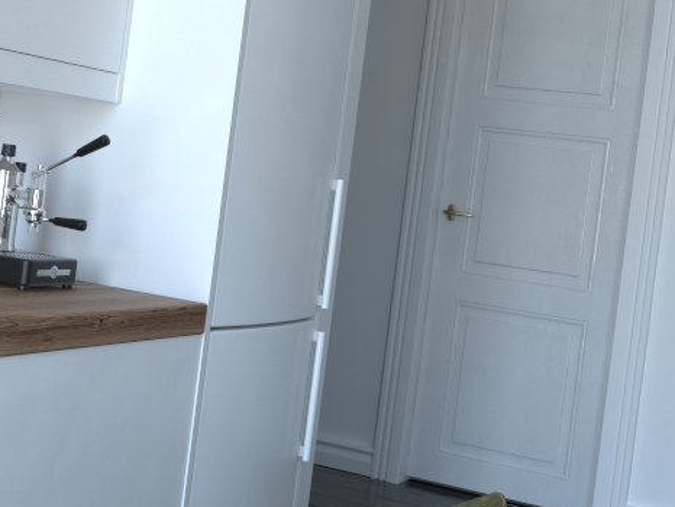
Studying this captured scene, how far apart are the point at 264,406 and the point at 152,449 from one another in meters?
0.47

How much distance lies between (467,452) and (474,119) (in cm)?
135

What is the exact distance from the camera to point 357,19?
3.57 metres

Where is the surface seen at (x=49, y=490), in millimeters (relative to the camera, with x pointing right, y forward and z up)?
(-579, 2603, -476)

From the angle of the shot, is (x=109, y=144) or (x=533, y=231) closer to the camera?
(x=109, y=144)

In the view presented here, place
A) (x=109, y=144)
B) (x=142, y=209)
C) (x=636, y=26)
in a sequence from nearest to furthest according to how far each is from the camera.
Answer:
(x=109, y=144)
(x=142, y=209)
(x=636, y=26)

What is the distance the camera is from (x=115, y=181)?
10.4 ft

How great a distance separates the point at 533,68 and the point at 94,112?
2.38m

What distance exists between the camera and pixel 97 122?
10.5 feet

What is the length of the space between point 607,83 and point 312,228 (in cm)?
198

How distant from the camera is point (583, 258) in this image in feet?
16.4

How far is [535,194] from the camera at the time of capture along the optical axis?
509cm

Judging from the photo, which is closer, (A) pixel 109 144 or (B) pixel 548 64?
(A) pixel 109 144

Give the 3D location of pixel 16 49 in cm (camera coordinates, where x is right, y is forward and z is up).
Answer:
(-70, 278, 45)

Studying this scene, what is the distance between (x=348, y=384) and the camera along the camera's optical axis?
17.7 ft

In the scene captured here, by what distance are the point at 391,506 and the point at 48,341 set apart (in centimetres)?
262

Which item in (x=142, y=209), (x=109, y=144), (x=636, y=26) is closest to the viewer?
(x=109, y=144)

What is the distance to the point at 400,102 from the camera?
528 cm

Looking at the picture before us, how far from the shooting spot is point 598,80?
4.97m

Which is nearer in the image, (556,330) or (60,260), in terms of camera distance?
(60,260)

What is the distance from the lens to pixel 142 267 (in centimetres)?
313

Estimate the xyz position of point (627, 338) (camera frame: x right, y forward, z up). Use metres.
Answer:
(1.10, 4.86, -0.32)

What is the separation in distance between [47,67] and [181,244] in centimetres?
53
